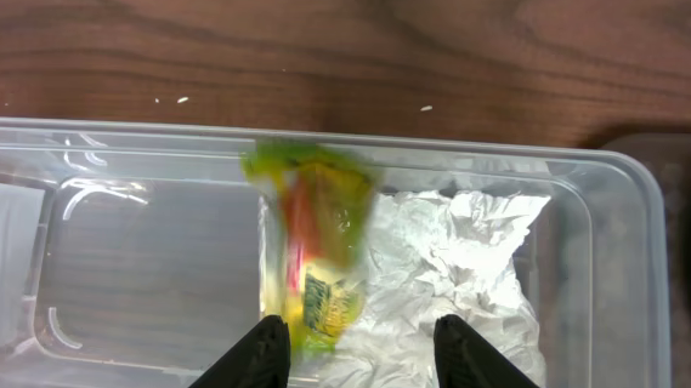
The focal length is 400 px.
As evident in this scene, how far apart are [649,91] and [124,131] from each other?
33.5 cm

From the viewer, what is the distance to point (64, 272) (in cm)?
25.6

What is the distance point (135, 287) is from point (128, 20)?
183mm

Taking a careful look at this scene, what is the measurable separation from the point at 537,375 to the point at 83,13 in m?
0.38

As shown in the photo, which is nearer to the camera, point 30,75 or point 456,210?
point 456,210

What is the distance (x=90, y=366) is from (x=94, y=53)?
207 millimetres

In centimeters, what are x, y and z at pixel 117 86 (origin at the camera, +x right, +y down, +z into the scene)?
(-15.5, -7.3, 27.1)

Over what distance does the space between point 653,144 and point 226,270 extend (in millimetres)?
276

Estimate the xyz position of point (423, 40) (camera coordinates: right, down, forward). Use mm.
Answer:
(51, -101, 256)

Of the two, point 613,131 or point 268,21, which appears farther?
point 268,21

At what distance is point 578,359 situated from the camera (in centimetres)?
22.3

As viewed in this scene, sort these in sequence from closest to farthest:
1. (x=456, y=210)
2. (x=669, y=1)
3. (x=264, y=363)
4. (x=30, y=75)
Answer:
1. (x=264, y=363)
2. (x=456, y=210)
3. (x=669, y=1)
4. (x=30, y=75)

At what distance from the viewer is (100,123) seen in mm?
264

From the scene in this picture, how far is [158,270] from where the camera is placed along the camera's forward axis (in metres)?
0.25

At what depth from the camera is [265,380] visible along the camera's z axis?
78 mm

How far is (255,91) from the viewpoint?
261 mm

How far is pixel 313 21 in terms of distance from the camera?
10.39 inches

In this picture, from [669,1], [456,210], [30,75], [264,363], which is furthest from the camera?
[30,75]

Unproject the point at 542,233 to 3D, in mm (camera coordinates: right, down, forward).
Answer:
(116, 23, 228)

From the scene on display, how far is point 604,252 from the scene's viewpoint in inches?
9.02

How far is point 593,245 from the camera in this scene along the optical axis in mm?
230

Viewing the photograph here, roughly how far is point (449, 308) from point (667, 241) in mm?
139

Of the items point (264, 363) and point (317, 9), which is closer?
point (264, 363)
